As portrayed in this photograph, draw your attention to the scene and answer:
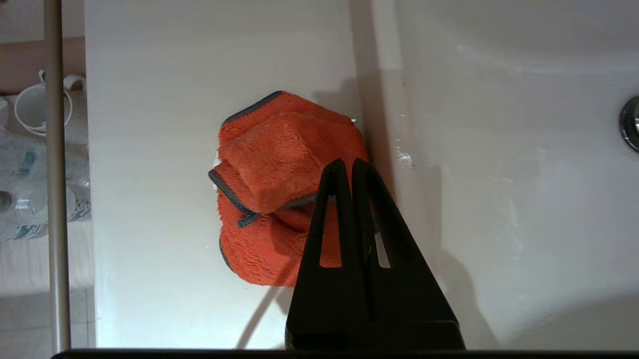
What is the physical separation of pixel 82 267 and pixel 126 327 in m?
0.535

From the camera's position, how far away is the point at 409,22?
27.1 cm

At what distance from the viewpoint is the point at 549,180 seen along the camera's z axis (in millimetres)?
300

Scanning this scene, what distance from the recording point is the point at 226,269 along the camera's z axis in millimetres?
242

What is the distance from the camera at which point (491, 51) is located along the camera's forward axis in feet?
0.989

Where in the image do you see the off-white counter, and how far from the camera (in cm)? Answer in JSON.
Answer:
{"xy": [149, 149], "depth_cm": 24.9}

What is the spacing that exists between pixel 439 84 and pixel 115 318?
32.2cm

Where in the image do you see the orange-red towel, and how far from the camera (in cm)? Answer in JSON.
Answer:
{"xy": [269, 170], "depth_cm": 18.2}

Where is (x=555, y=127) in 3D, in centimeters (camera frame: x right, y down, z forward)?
(22.5, -5.4, 30.8)

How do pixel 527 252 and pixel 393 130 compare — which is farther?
pixel 527 252

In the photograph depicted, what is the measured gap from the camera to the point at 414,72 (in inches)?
11.02

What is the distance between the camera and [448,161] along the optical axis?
287mm

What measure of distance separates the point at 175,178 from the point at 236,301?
0.104 metres

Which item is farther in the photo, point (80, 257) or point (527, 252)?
point (80, 257)

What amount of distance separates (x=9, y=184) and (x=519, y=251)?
26.66 inches

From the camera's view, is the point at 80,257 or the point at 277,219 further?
the point at 80,257

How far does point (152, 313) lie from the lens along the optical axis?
0.236 meters

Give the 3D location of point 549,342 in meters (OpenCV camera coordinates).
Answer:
(0.195, 0.135, 0.273)

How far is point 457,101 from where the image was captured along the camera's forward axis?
294mm
